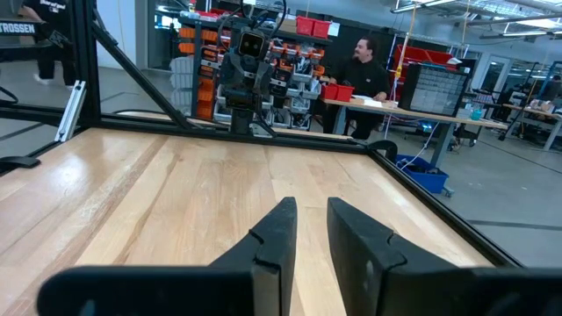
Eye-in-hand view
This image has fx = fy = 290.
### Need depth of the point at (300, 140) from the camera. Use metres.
approximately 0.783 m

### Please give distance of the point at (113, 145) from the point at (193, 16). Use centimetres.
approximately 217.9 cm

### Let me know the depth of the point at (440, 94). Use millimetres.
approximately 2388 mm

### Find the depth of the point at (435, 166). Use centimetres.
approximately 287.9 cm

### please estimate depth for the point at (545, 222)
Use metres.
approximately 2.562 m

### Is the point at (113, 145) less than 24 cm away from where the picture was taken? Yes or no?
no

